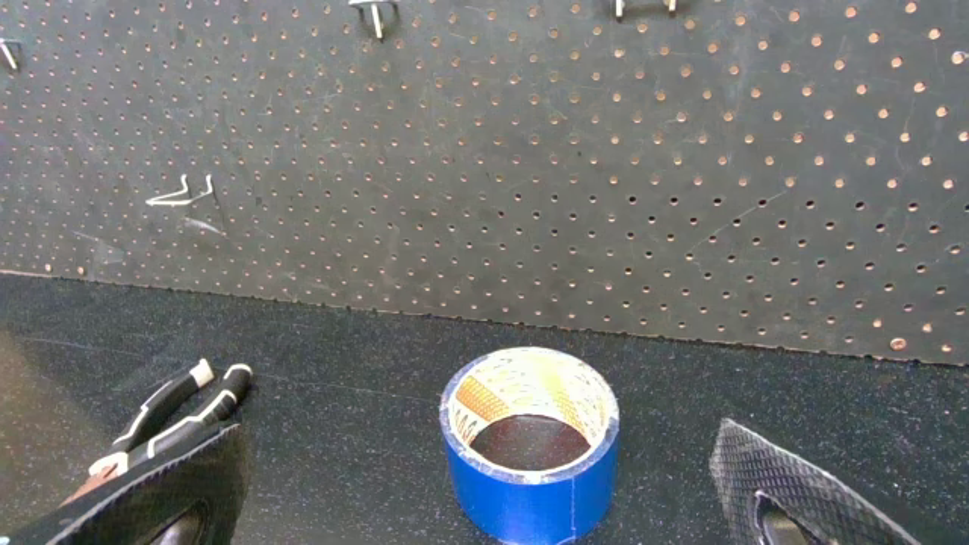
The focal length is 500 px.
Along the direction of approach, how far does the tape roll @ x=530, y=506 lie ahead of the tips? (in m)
Roughly 0.075 m ahead of the tips.
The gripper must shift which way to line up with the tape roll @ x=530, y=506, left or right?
I'd say right.
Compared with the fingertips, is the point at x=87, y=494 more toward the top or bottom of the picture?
The point at x=87, y=494 is closer to the bottom edge than the fingertips.
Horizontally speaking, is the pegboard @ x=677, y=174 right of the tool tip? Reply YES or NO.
YES
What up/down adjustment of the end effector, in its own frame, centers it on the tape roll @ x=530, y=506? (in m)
You'd move 0.123 m down.
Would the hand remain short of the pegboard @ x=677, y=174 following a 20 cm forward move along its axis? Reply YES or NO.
YES
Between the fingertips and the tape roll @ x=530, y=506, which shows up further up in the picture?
In the picture, the fingertips appear further up.
